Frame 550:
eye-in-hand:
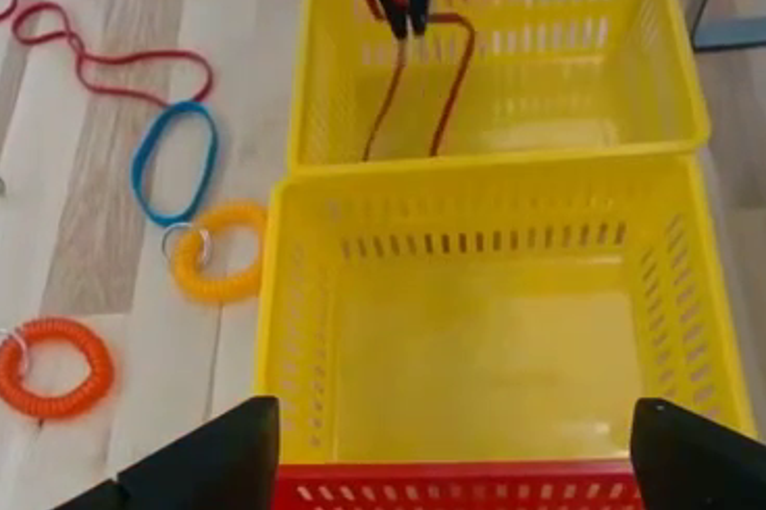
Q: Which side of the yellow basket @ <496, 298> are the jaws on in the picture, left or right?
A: left
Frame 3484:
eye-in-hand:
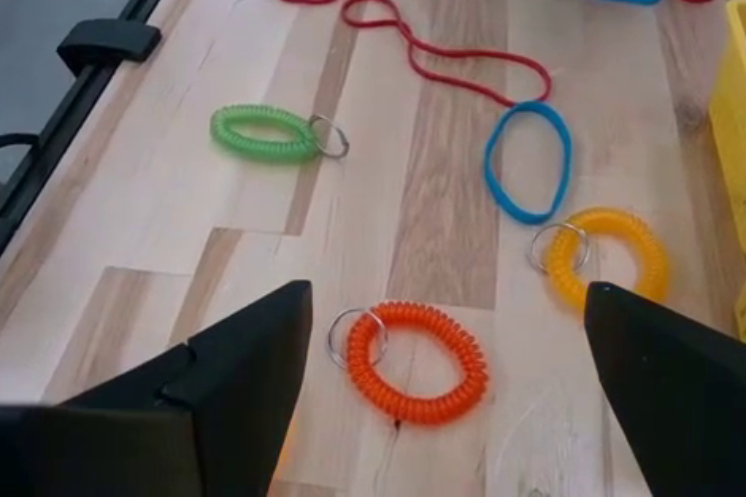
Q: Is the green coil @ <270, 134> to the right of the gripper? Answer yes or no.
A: no
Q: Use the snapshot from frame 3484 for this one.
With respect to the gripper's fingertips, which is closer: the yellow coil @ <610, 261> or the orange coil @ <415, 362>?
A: orange coil
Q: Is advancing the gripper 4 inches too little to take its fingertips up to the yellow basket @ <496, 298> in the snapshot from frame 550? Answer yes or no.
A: yes
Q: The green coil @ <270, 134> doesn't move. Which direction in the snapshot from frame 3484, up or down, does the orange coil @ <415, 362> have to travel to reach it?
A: up
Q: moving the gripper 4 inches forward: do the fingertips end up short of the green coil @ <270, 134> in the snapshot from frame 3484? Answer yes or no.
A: yes
